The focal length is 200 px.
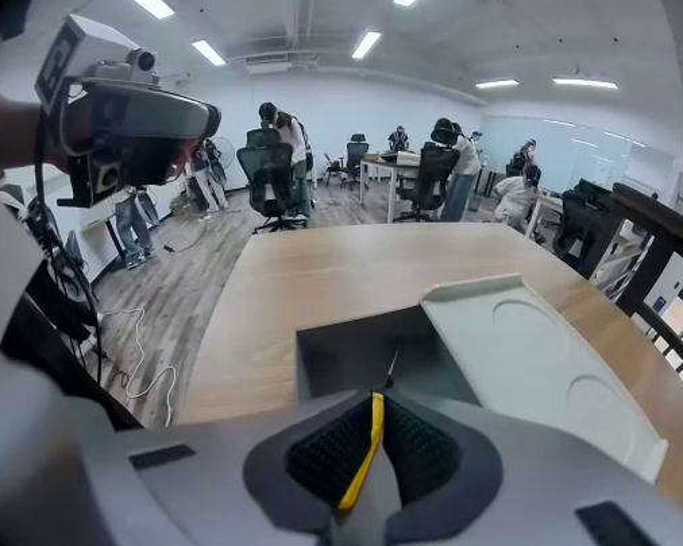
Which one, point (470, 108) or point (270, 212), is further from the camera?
point (470, 108)

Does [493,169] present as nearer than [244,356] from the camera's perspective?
No

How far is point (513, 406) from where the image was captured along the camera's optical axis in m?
0.090

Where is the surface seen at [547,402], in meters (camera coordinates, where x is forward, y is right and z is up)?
(0.083, 0.144, -0.092)

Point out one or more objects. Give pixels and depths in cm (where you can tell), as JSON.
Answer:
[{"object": "yellow handle", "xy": [377, 421]}, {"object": "thin shaft", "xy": [392, 366], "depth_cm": 19.6}, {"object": "dark box", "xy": [344, 351], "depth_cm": 20.6}]

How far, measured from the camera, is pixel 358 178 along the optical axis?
186.20 inches

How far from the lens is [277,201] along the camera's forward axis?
2004mm

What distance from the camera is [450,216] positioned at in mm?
2438

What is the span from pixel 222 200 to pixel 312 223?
7.317 ft

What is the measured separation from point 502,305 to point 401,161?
2.538 metres

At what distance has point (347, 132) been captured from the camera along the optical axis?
437.7 centimetres

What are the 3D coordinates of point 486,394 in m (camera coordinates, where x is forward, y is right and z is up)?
(0.103, 0.097, -0.083)

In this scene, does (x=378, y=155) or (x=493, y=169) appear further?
(x=493, y=169)

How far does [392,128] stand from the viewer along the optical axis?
435.9 centimetres

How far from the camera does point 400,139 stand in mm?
3858

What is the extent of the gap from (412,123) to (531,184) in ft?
12.913

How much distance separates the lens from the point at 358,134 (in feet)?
13.564

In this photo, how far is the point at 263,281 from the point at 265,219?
9.666 ft
